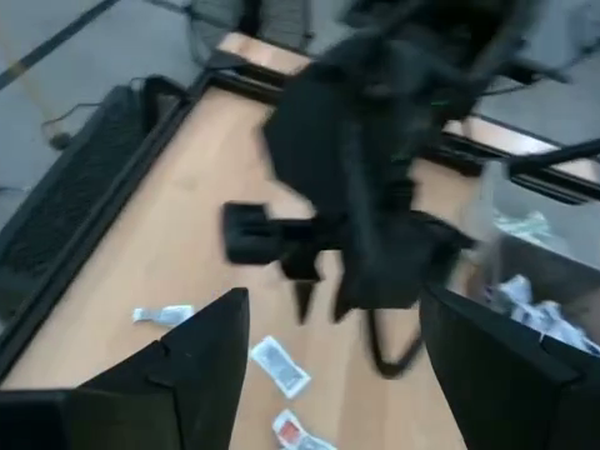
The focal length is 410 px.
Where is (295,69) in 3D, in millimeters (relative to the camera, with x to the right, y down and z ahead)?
(-8, -283, 739)

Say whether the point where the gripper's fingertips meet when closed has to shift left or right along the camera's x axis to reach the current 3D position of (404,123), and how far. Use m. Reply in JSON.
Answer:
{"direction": "right", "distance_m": 0.034}

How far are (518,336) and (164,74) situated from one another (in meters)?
2.19

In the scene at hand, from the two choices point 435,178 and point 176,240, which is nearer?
point 176,240

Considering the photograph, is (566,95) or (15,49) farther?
(566,95)

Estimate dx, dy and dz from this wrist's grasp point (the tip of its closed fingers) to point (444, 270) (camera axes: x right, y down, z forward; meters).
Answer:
(0.075, 0.006, 0.125)

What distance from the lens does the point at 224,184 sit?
1.764ft

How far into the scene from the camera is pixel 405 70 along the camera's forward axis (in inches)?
6.47

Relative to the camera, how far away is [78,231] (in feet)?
1.42

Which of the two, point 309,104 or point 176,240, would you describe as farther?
point 176,240

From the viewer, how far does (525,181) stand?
0.66m

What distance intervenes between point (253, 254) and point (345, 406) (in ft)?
0.76

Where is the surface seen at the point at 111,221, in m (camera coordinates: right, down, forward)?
(-0.217, -0.004, 0.463)

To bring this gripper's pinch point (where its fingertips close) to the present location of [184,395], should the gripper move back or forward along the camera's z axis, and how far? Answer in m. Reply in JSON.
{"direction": "back", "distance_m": 0.048}

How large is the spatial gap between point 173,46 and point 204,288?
6.811 ft

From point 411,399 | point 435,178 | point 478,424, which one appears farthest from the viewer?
point 435,178

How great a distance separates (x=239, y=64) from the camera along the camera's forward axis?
26.73 inches

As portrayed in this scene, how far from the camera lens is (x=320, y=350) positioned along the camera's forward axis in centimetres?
42.9

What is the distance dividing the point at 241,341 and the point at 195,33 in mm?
2380

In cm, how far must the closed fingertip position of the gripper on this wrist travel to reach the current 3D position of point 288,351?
33.0

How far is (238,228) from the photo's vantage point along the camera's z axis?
0.832 ft

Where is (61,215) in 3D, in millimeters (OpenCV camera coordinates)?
(-446, -17, 748)

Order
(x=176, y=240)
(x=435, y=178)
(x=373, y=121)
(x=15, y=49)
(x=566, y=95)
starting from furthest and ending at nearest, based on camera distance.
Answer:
(x=566, y=95)
(x=15, y=49)
(x=435, y=178)
(x=176, y=240)
(x=373, y=121)

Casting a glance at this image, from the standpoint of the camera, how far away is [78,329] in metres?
0.38

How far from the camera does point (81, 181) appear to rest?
0.80 meters

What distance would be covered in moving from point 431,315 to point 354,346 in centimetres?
36.0

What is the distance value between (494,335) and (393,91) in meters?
0.12
